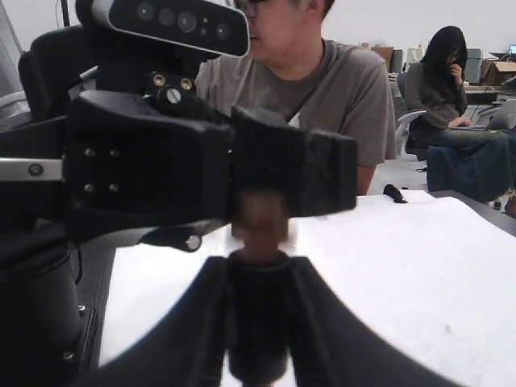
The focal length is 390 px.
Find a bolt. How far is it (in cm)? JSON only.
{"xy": [172, 94], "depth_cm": 17.7}
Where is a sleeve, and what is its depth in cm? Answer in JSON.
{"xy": [369, 122], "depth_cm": 69.8}
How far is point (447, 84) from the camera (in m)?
2.577
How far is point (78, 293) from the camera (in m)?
0.476
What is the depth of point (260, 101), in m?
0.726
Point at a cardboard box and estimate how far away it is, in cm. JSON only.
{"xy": [497, 72], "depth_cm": 342.4}
